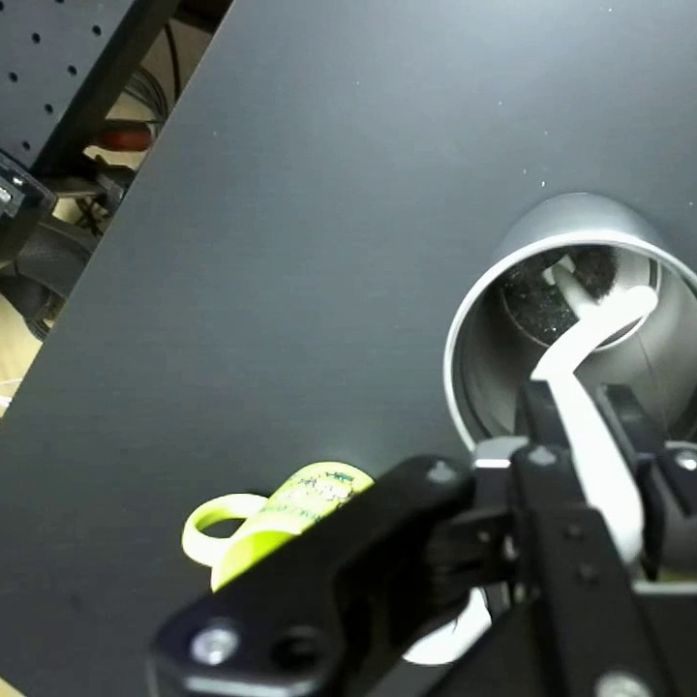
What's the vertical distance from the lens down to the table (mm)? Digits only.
434
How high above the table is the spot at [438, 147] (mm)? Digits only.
0
